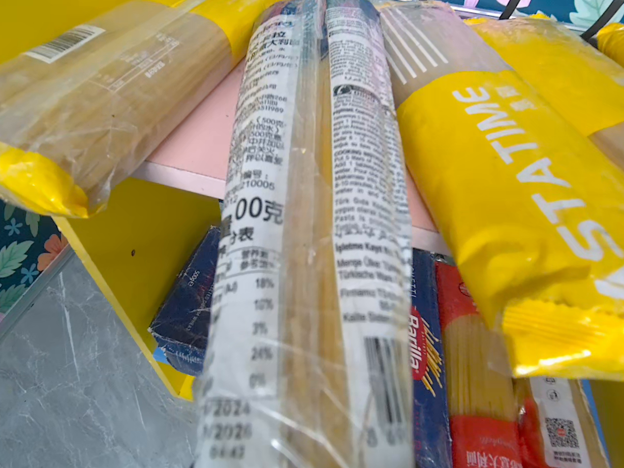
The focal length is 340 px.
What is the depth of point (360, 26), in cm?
16.9
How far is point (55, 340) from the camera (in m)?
0.532
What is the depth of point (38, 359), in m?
0.514
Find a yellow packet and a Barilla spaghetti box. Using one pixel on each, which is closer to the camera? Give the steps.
Yellow packet: at (608, 297), depth ≈ 9.6 cm
Barilla spaghetti box: at (432, 426), depth ≈ 31.5 cm
Depths: 9.6 < 31.5
Answer: yellow packet
